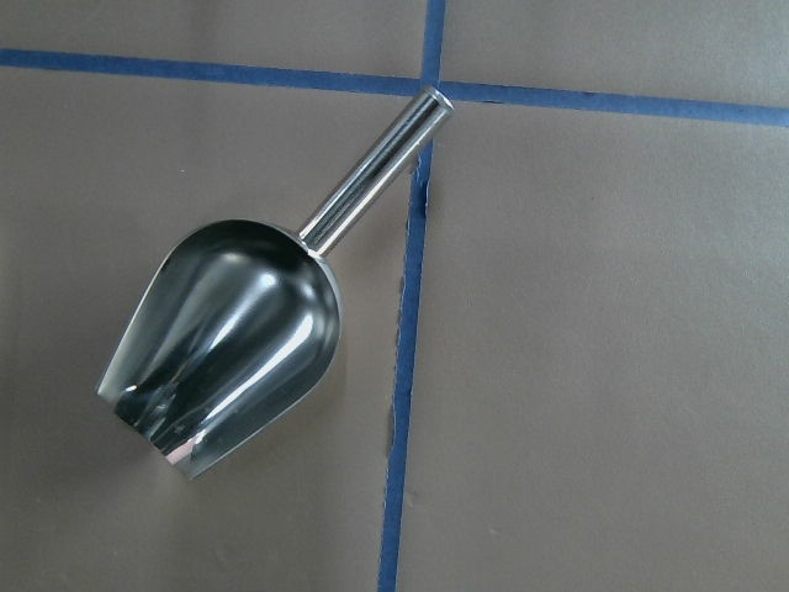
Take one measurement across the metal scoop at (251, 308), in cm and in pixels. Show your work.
True size ≈ 23.3 cm
Endpoints: (140, 434), (441, 95)
Apparent size = √((441 - 140)² + (434 - 95)²) = 453 px
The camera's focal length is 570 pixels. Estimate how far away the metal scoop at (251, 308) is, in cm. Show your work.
Distance from the camera = focal length · true size / apparent size = 570 · 23.3 / 453 = 29.3 cm
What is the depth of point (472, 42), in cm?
31.8
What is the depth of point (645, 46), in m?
0.318
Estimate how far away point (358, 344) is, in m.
0.321
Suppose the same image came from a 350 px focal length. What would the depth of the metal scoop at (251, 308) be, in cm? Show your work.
Distance from the camera = focal length · true size / apparent size = 350 · 23.3 / 453 = 18.0 cm
